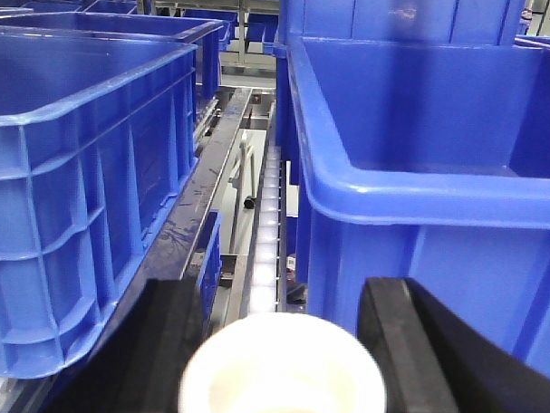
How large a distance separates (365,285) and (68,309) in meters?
0.23

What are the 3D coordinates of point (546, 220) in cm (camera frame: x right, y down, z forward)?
(10.2, 0.5, 17.0)

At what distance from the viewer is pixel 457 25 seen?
589 mm

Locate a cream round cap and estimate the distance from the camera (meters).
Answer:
(284, 371), 0.088 meters

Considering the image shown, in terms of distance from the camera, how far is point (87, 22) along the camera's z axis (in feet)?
2.68

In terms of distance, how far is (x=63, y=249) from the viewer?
26.6 centimetres

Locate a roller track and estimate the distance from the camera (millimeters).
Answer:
(269, 221), 495 millimeters

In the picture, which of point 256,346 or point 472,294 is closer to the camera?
point 256,346

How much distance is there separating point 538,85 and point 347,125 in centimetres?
24.5

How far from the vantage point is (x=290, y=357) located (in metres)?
0.09

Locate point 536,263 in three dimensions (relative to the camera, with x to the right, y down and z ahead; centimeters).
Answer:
(11.1, 2.4, 19.3)

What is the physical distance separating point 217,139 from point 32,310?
1.449 feet

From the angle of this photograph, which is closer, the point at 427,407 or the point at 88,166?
the point at 427,407

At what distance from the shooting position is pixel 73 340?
28.9cm

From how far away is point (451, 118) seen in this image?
0.61m

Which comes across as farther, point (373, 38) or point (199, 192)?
point (373, 38)

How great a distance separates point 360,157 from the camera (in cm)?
63.7

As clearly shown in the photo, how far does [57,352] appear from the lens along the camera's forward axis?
0.904 ft

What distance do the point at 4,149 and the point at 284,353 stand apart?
7.47 inches
